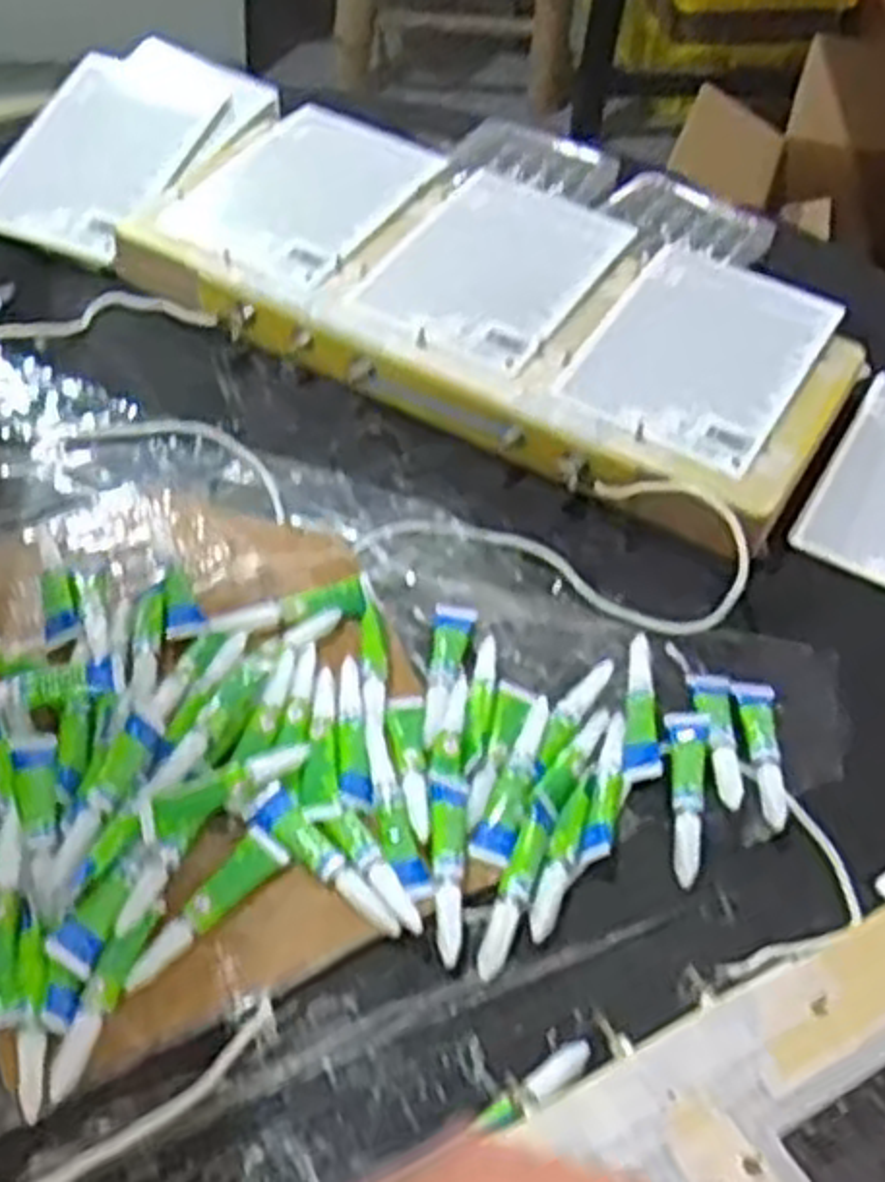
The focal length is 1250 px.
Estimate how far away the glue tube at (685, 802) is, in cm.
56.0
